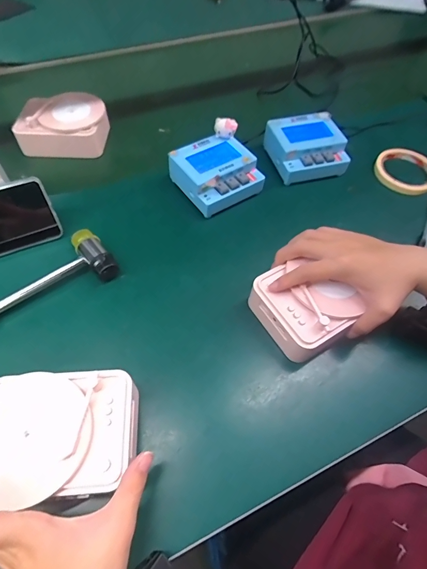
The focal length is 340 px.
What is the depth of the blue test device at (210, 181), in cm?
49.0
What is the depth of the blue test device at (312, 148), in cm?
53.0
